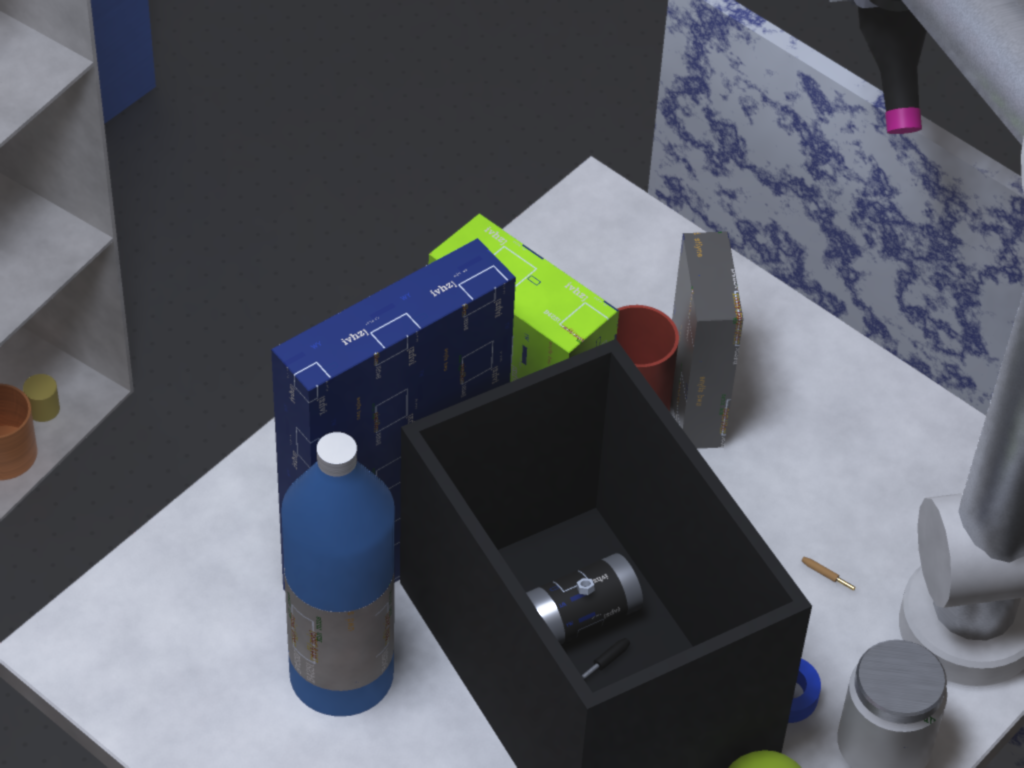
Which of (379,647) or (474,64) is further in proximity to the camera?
(474,64)

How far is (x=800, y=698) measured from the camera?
2.367 metres

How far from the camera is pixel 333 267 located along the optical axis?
12.009 ft

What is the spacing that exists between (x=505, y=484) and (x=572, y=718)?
29.9 centimetres

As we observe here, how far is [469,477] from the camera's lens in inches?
92.99

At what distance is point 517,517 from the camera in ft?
8.028

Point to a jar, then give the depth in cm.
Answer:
[893,707], 226.3 cm

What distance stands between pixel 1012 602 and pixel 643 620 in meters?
0.312

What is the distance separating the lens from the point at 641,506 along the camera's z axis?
7.878ft

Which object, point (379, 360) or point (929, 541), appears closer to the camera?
point (379, 360)

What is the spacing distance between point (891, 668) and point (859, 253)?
23.75 inches

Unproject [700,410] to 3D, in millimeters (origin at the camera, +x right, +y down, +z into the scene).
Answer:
(167, 23, 2506)

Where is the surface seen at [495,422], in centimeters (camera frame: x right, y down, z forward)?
(-1.4, 3.2, 232.2)

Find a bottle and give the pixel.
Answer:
(593, 607)

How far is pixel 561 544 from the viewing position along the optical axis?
2.476 meters

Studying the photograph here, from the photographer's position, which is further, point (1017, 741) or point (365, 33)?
point (365, 33)

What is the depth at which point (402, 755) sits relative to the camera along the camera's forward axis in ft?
7.680

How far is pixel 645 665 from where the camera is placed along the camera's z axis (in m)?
2.401

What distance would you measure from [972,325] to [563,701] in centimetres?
74.8
